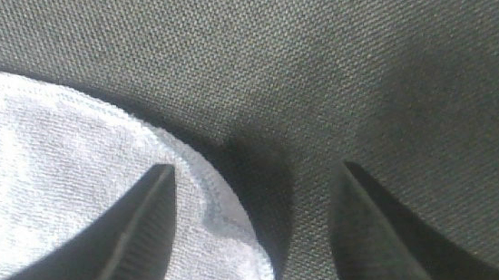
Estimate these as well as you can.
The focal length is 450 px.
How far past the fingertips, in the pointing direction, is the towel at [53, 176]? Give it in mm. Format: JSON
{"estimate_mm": 47}

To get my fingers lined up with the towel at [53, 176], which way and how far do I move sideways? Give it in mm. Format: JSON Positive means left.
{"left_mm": 73}

